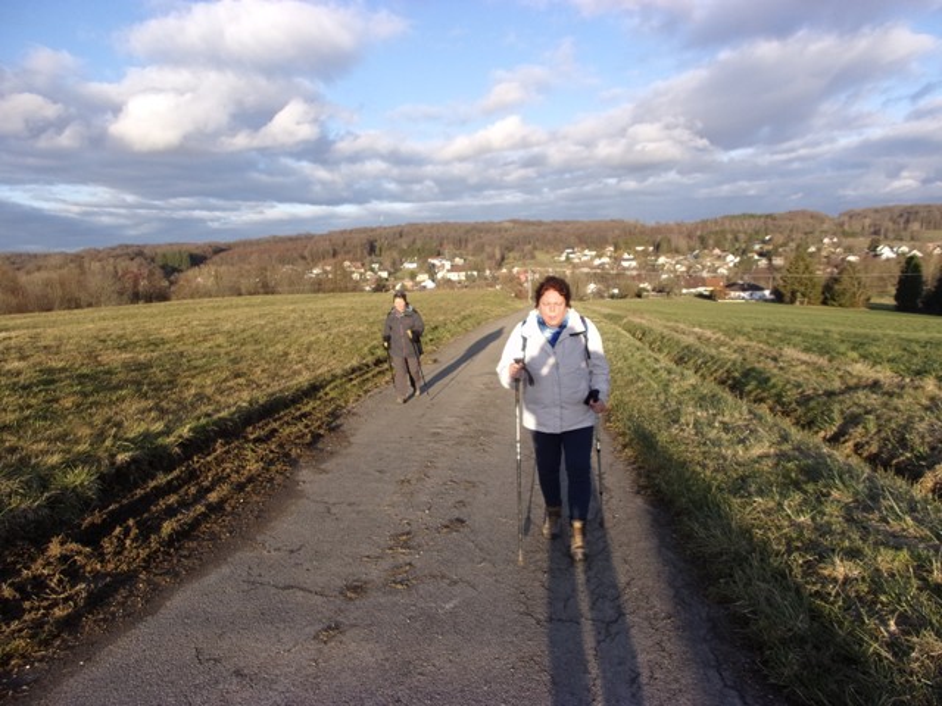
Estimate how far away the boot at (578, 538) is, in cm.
387.0
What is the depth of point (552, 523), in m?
4.142
